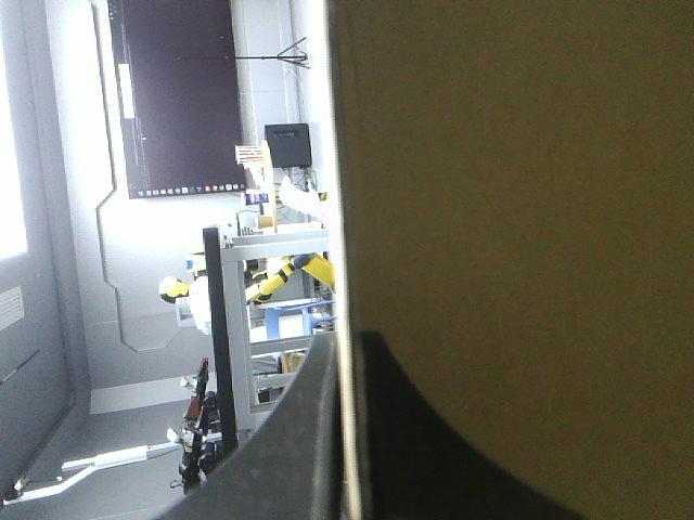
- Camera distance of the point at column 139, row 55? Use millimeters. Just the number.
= 5439
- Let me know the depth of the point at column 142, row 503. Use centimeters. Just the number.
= 410.6
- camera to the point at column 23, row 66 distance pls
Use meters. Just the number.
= 5.080
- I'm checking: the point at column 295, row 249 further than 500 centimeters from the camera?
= No
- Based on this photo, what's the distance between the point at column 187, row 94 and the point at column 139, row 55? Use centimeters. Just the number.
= 57.2
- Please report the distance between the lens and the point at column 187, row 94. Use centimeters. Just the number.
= 562.8
